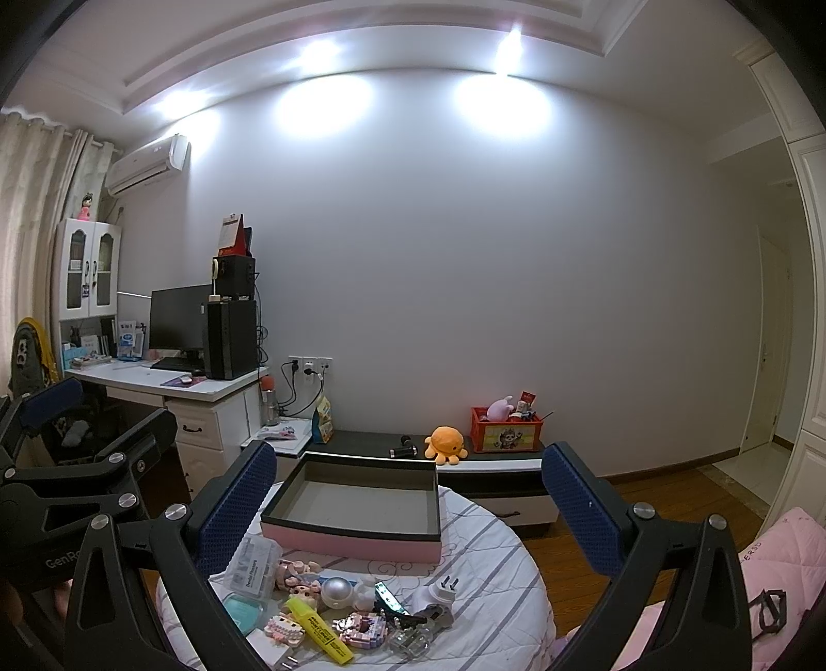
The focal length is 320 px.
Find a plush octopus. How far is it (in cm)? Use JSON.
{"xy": [447, 443], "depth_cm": 134.1}
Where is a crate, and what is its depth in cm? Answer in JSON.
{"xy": [506, 430], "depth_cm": 140.4}
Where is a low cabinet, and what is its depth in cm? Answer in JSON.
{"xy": [372, 442], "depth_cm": 153.5}
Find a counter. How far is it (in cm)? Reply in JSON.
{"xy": [496, 563], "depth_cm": 38.9}
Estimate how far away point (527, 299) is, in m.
1.530
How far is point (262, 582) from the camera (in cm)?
28.4
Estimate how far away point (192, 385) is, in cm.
119.4
